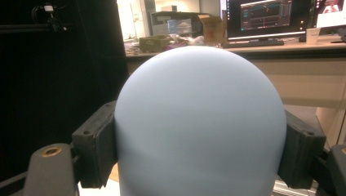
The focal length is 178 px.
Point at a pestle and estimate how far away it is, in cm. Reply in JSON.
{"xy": [200, 122], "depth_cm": 6.7}
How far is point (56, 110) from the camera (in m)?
1.160
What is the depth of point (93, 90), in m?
1.323
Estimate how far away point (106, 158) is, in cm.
7.5
